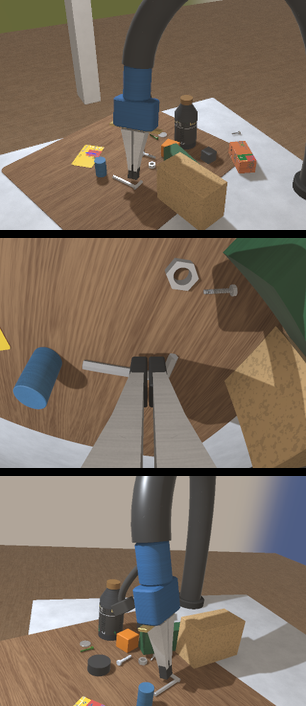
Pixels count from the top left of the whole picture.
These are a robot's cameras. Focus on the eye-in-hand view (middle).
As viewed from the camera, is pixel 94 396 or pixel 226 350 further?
pixel 94 396

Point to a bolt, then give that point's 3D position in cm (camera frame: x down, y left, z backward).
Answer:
(230,290), at (-3.7, -4.7, -11.1)

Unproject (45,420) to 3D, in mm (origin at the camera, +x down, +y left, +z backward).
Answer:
(86, 131, -211)

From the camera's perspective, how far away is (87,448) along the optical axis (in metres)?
0.268

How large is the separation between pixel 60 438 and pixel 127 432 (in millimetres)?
235

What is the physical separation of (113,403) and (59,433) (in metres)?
0.115

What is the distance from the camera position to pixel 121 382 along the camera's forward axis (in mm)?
166

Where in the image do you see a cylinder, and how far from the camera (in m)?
(38, 378), 0.117 m

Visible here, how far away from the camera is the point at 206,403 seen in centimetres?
19.3

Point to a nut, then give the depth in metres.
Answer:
[187,280], 0.107 metres

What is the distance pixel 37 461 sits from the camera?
0.341 metres

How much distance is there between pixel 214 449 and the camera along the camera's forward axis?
0.946 ft

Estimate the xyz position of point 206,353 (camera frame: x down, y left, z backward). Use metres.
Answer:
(0.000, -0.041, -0.149)

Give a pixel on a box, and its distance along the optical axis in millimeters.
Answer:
(287, 407), 104 millimeters

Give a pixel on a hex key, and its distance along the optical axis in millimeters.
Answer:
(123,369), 150 millimeters

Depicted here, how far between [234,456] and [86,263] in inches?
15.49

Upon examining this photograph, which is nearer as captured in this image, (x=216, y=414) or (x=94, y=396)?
(x=94, y=396)

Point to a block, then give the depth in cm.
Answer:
(299, 287), 5.9 cm

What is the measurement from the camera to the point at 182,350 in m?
0.146

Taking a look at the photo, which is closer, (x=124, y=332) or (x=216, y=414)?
(x=124, y=332)

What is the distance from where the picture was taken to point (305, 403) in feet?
0.307

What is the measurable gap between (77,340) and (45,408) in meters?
0.113

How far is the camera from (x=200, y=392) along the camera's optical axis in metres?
0.181
